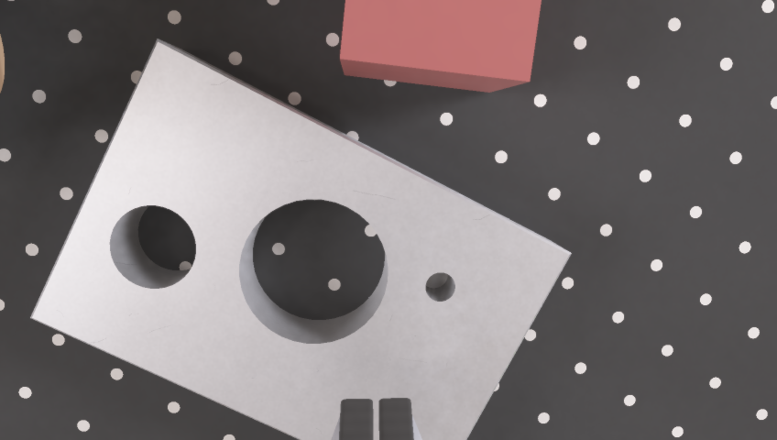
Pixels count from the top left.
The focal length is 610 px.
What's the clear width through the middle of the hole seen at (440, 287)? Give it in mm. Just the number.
6
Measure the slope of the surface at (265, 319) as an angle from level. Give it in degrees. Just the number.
89
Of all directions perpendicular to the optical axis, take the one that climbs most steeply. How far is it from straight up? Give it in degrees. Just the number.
81
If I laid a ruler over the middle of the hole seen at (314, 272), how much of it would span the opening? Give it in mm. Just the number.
31
